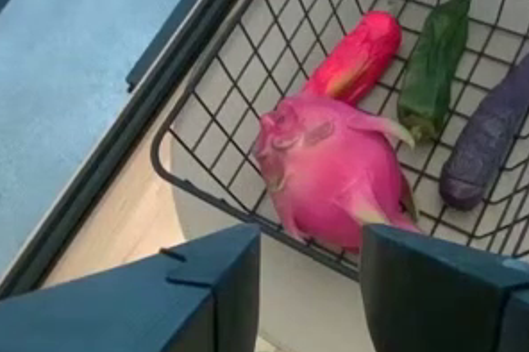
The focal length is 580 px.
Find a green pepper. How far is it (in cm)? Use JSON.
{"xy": [435, 67], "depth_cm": 43.3}
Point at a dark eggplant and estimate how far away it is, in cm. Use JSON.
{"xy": [497, 122], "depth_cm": 40.6}
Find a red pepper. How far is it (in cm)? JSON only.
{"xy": [358, 54], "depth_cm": 45.0}
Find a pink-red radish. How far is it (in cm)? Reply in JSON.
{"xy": [336, 165], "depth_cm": 35.4}
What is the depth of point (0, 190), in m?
1.50
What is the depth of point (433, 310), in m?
0.08
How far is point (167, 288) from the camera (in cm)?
6.5
